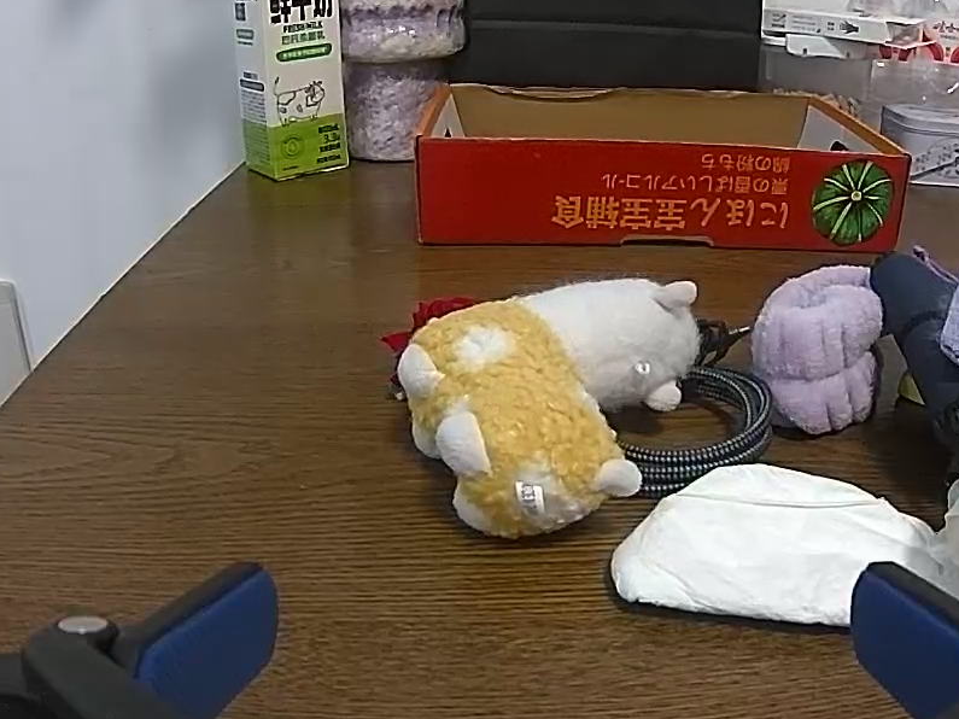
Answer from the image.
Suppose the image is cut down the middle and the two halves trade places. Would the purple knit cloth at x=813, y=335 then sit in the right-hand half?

No

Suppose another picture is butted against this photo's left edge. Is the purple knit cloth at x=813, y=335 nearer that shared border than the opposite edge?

No

